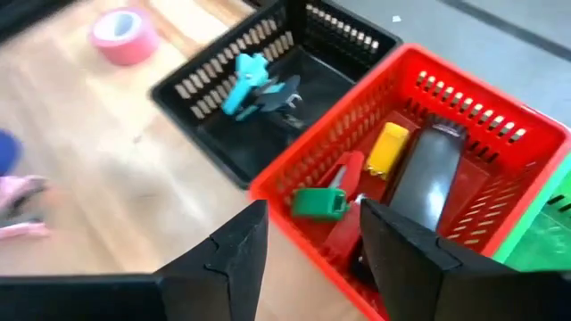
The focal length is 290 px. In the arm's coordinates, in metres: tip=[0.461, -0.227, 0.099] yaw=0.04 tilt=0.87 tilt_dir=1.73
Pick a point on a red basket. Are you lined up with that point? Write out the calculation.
Red basket: pixel (500, 125)
Going straight down, the gripper lands at: (326, 252)
Error right in the picture ≈ 0.115 m
Error up in the picture ≈ 0.071 m
Picture right, in the arm's axes = (cos(yaw), sin(yaw)) = (cos(0.04), sin(0.04)) = (0.999, 0.040)
Picture up, in the arm's axes = (-sin(yaw), cos(yaw)) = (-0.040, 0.999)
Move = error right × picture right + error up × picture up = 0.115 × (0.999, 0.040) + 0.071 × (-0.040, 0.999) = (0.112, 0.076) m
Goal = tip + move = (0.461, -0.227) + (0.112, 0.076) = (0.573, -0.151) m
Distance to move = √(0.112² + 0.076²) = 0.135 m
Lined up (within 0.02 m)? 0.135 ≥ 0.02, so no
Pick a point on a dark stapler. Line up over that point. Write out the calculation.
Dark stapler: pixel (431, 178)
Going straight down, the gripper lands at: (326, 252)
Error right in the picture ≈ 0.061 m
Error up in the picture ≈ 0.032 m
Picture right, in the arm's axes = (cos(yaw), sin(yaw)) = (cos(0.04), sin(0.04)) = (0.999, 0.040)
Picture up, in the arm's axes = (-sin(yaw), cos(yaw)) = (-0.040, 0.999)
Move = error right × picture right + error up × picture up = 0.061 × (0.999, 0.040) + 0.032 × (-0.040, 0.999) = (0.060, 0.034) m
Goal = tip + move = (0.461, -0.227) + (0.060, 0.034) = (0.521, -0.193) m
Distance to move = √(0.060² + 0.034²) = 0.069 m
Lined up before moving (within 0.02 m)? 0.069 ≥ 0.02, so no
